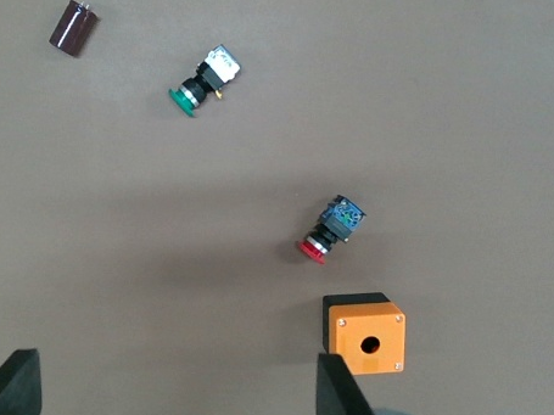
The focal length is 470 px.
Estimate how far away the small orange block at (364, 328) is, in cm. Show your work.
Physical size ≈ 9.1 cm
Edge pixels: (364, 293), (364, 373)
Apparent size = 373 − 293 = 80 px
Distance from the camera = focal length × physical size / apparent size = 470 × 9.1 / 80 = 53.5 cm
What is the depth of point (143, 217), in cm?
55.6
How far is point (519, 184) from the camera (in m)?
0.556
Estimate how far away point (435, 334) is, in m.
0.589
